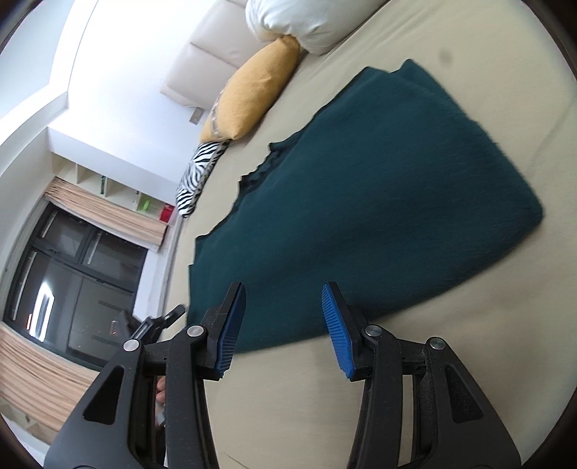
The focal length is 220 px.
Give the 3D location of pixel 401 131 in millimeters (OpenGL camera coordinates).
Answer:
(94, 82, -149)

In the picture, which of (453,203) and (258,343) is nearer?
(453,203)

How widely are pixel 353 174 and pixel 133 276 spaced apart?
317.4 centimetres

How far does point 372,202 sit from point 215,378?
0.145 meters

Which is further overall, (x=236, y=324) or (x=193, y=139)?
(x=193, y=139)

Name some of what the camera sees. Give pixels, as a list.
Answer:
- window (72, 274)

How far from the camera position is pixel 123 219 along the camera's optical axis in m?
2.426

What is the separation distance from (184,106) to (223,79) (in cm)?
67.3

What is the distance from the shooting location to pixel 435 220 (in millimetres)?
112

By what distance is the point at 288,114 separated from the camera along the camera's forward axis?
1.310ft

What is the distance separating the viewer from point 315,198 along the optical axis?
21.2 centimetres

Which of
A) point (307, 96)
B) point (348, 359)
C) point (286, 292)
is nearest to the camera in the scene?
point (348, 359)

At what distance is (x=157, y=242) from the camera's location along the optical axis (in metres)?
2.659

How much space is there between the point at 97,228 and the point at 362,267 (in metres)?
3.514

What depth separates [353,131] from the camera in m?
0.202

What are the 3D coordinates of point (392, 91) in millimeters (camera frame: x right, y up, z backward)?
(107, 139, -169)

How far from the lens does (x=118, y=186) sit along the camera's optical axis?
2.333 m

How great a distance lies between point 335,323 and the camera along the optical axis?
0.089 m
